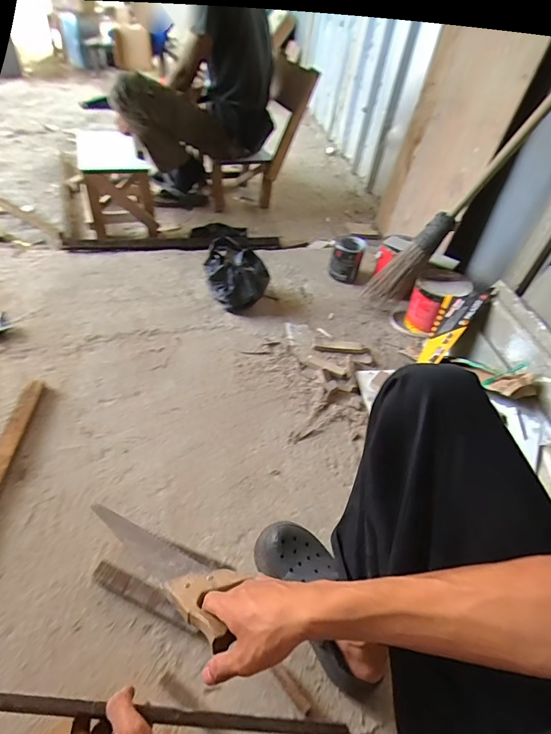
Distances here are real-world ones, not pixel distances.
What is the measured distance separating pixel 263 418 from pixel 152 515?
1.061ft

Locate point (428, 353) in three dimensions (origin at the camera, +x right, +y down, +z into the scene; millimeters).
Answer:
(402, -35, 1072)

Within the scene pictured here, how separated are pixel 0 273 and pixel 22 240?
26.8 cm

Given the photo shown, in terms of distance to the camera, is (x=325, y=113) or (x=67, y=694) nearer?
(x=67, y=694)

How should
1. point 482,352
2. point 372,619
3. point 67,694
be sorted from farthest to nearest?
point 482,352
point 67,694
point 372,619

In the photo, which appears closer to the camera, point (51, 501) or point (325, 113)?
point (51, 501)

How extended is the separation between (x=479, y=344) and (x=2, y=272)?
1408mm

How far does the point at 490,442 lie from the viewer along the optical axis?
15.74 inches

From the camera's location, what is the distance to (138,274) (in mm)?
1314

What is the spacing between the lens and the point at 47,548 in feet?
2.371

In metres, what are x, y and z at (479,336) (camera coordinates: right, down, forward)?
(0.519, -0.077, 1.034)

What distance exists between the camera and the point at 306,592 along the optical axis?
1.210 feet

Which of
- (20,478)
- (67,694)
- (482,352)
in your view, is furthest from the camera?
(482,352)

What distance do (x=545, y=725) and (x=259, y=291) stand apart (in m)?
1.073

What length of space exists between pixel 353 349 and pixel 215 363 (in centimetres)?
39.3

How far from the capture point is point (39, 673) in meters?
0.603

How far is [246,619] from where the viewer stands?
37.3 cm

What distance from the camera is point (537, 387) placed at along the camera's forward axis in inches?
36.25

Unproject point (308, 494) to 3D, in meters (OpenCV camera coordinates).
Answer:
(0.070, 0.267, 0.852)

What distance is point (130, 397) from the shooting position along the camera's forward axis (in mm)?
989

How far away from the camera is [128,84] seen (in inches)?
52.86

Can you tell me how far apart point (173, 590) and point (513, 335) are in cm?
94.2
